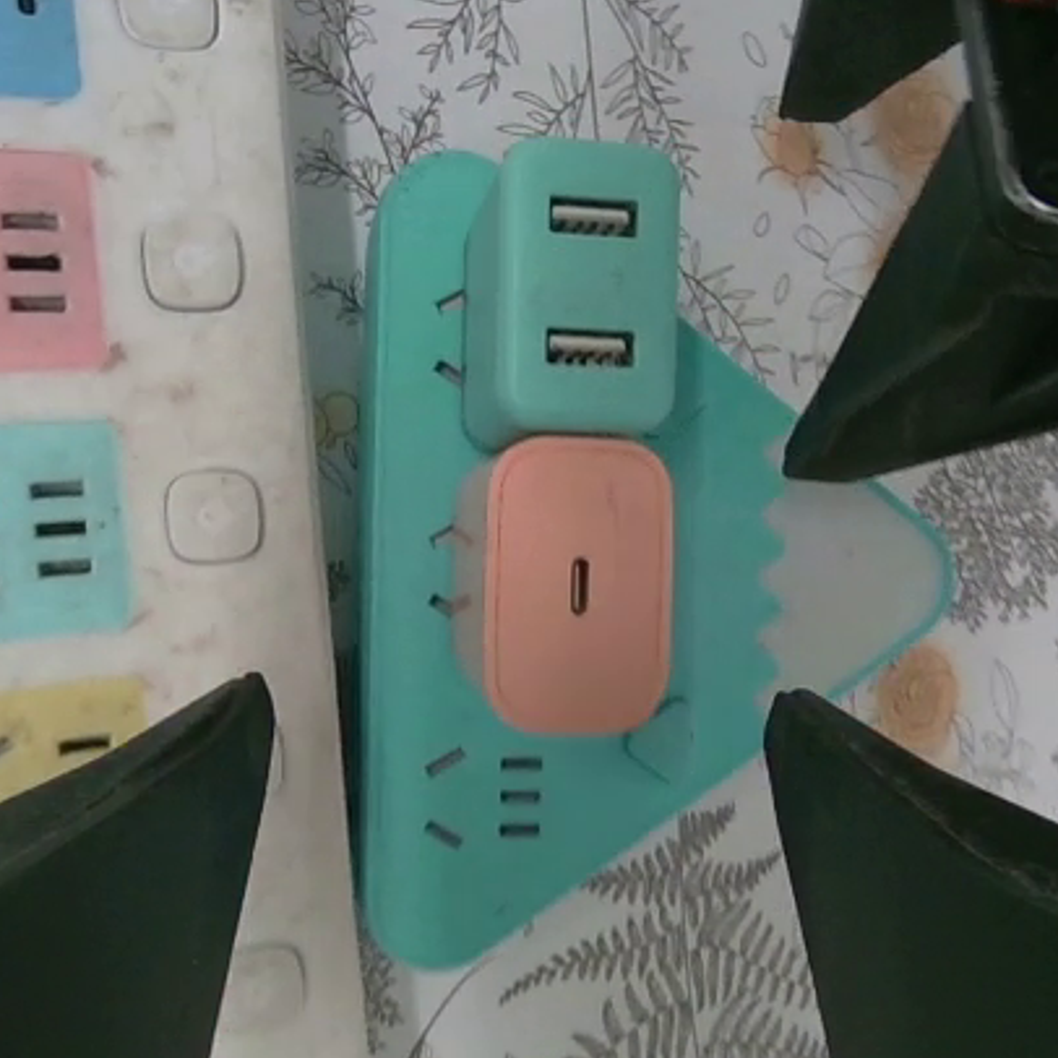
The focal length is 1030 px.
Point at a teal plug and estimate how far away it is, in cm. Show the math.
Location: (571, 243)
Endpoints: (571, 142), (571, 431)
Apparent size = 431 − 142 = 289 px
True size ≈ 3.9 cm
Depth = focal length × true size ÷ apparent size = 1030 × 3.9 ÷ 289 = 13.9 cm
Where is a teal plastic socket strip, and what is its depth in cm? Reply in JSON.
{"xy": [491, 816], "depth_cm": 19.1}
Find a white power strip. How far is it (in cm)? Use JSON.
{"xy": [115, 501], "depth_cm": 16.6}
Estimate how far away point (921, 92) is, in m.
0.256
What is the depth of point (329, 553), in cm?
21.0
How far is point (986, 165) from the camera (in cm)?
10.1
